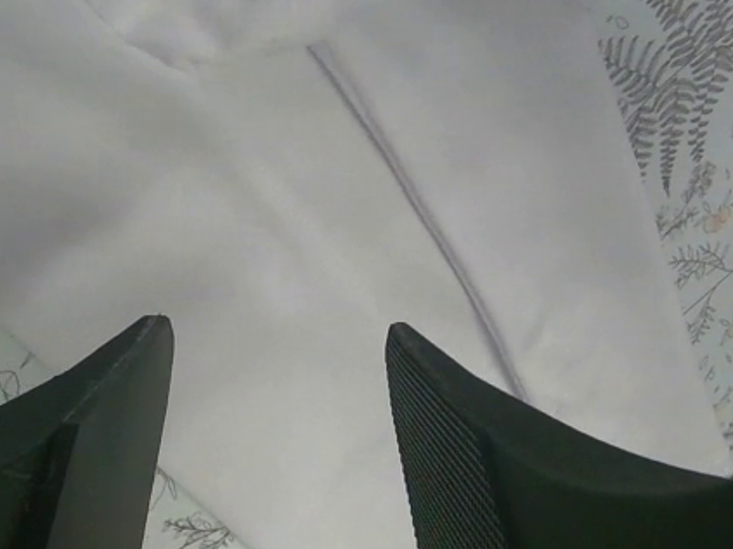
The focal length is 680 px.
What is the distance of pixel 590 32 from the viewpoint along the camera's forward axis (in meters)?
0.28

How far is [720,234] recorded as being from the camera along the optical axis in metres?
0.37

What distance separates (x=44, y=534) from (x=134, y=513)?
46 millimetres

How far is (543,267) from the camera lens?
307 mm

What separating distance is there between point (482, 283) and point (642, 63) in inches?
4.51

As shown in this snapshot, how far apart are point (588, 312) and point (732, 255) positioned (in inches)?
3.99

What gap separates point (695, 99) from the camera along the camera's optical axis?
323 millimetres

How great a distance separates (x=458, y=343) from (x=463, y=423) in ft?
0.68

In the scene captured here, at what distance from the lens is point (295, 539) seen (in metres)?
0.29

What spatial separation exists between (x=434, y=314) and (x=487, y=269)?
0.03 meters

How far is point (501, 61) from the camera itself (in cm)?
25.9

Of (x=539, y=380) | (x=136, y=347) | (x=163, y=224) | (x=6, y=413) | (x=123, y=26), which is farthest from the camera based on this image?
(x=539, y=380)

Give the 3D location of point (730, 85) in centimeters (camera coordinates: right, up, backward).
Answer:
(16.7, 8.7, -33.2)

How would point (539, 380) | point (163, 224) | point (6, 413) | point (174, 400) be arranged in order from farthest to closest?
point (539, 380) > point (174, 400) > point (163, 224) > point (6, 413)

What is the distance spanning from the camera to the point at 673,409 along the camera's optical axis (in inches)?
15.71

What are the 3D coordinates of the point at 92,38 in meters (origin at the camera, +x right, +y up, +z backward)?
(-0.077, 0.067, -0.182)

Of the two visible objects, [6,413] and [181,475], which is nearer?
[6,413]

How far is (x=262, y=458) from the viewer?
263mm

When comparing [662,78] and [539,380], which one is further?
[539,380]

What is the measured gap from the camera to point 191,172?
211 millimetres

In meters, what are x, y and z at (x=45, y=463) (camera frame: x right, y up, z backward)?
(-0.035, -0.021, -0.071)

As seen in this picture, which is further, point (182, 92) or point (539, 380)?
point (539, 380)

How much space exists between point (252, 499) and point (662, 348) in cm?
23.1
